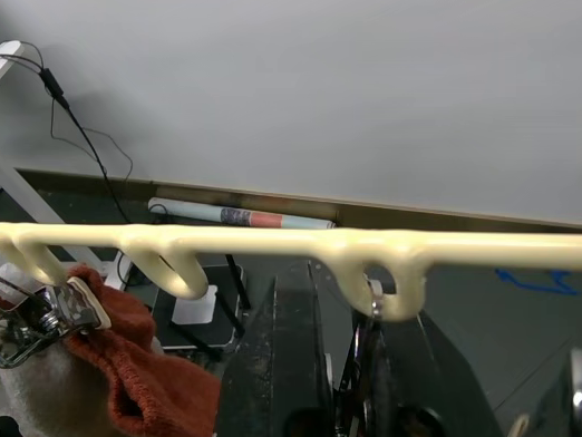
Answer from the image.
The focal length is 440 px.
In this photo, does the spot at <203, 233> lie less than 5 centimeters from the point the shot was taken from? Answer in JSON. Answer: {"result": false}
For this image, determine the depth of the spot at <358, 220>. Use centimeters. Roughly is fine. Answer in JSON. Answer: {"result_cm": 115}
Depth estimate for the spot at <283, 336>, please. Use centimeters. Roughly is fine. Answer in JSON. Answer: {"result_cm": 7}
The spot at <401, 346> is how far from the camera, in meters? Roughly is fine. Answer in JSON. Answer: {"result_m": 0.07}
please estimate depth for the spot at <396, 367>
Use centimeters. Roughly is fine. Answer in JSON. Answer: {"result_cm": 6}
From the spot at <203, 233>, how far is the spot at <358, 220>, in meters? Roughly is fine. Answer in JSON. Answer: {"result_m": 1.09}
